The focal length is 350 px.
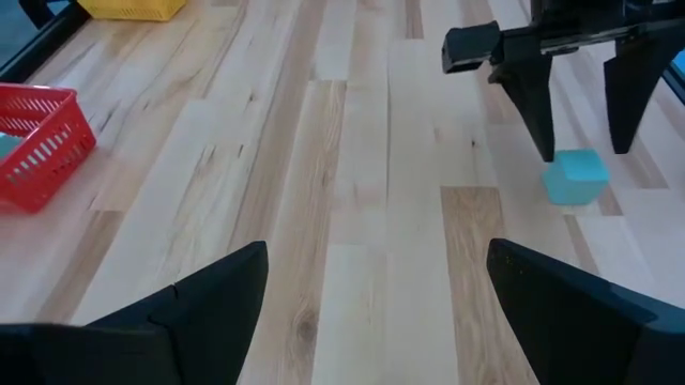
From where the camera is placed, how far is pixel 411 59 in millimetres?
399

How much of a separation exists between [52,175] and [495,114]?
41.1 centimetres

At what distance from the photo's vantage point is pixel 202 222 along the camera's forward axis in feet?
0.93

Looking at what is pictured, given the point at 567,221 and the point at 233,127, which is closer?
the point at 567,221

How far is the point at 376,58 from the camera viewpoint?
403 mm

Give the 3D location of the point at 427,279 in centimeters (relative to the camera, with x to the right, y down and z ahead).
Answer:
(5.7, 5.9, 24.3)

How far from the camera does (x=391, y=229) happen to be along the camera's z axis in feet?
0.88

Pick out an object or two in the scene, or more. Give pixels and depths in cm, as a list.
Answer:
- cube (577,176): 24.8 cm

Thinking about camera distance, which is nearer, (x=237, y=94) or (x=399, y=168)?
(x=399, y=168)

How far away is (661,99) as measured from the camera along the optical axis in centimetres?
33.1

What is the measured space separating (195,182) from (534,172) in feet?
0.97

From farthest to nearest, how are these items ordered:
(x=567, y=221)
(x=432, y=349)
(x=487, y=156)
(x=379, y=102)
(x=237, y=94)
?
(x=237, y=94), (x=379, y=102), (x=487, y=156), (x=567, y=221), (x=432, y=349)

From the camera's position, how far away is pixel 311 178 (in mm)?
305

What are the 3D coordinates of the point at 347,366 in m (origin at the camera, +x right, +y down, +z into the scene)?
(0.001, 0.106, 0.214)

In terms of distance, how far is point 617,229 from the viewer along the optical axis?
255 mm

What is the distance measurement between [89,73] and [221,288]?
490 mm

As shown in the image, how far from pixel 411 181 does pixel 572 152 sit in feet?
0.40

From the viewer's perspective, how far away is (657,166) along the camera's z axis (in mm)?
286
